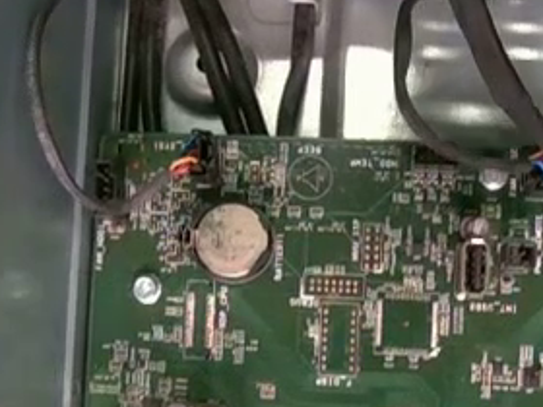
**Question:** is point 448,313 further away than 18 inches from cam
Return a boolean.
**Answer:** False

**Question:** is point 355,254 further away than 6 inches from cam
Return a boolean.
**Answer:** True

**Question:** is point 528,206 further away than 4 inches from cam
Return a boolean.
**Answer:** True

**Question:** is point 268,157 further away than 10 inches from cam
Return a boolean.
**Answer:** False

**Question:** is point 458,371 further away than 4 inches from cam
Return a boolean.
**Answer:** True

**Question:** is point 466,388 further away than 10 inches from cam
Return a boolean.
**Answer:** False

